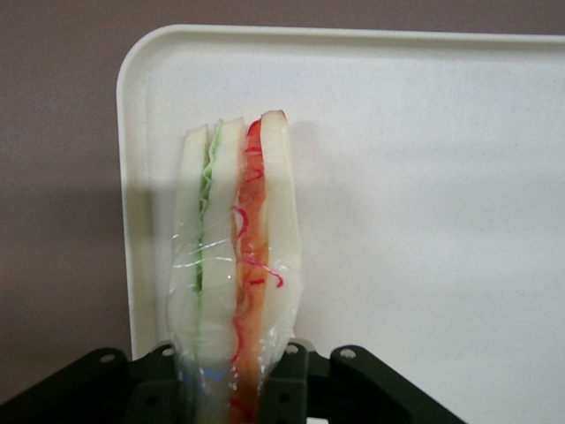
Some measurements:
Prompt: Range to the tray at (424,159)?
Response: Around 18.5 centimeters.

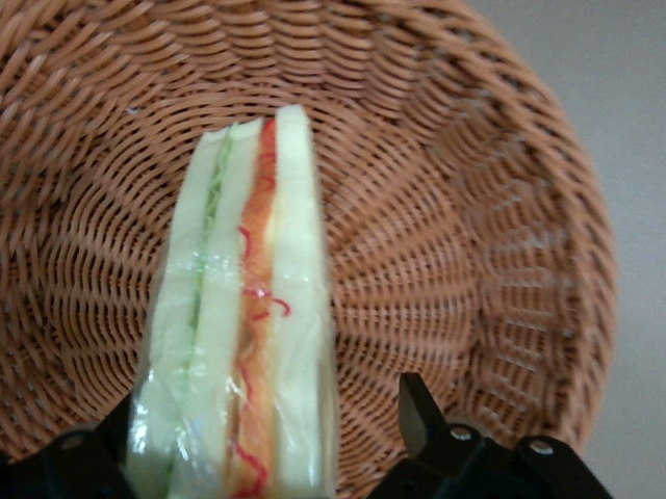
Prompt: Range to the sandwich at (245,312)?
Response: Around 11.3 centimeters.

